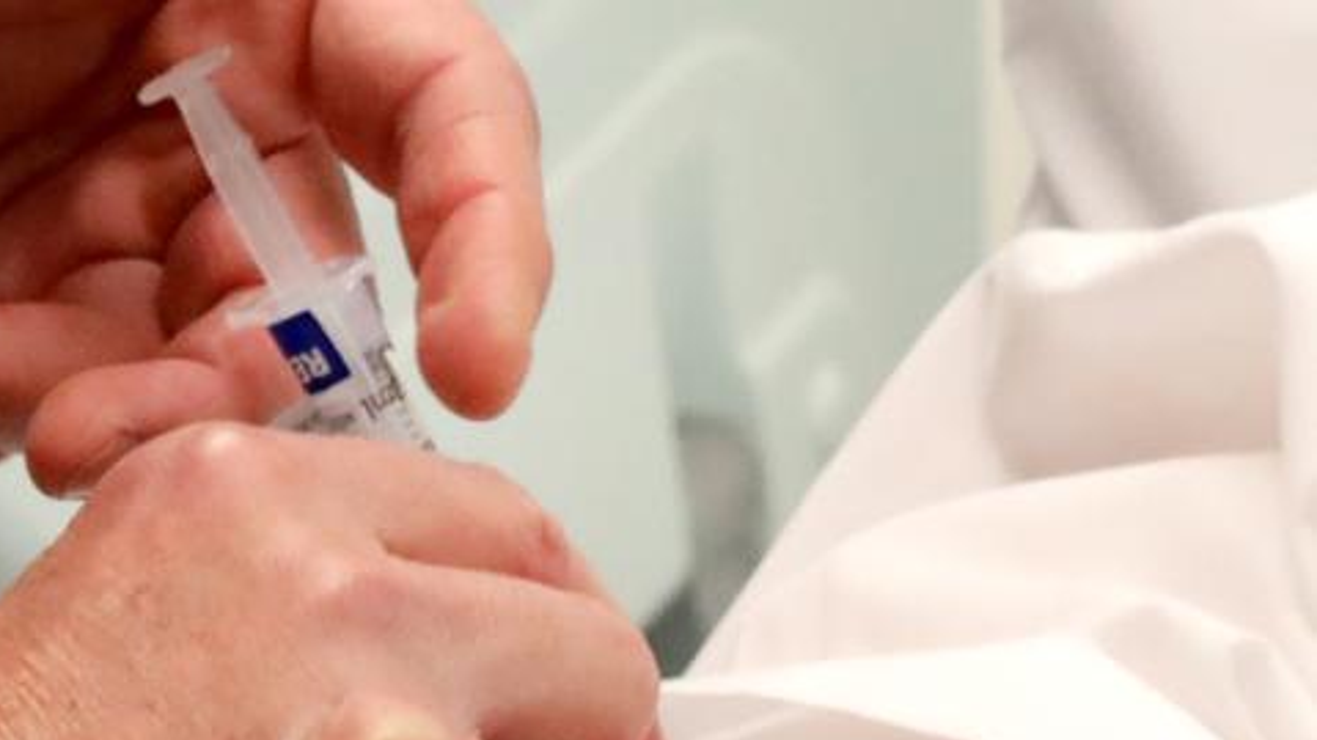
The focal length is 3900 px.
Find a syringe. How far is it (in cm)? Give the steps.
Position in the image: (298, 279)
Edges: (180, 64), (389, 441)
Size in the image = sqrt((389 - 180)**2 + (441 - 64)**2) = 431 px
Physical size ~ 5.2 cm
Depth = focal length * physical size / size in the image = 3900 * 5.2 / 431 = 47.1 cm
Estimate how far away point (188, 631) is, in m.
0.42
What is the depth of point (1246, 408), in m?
0.53
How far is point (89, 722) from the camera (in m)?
0.41
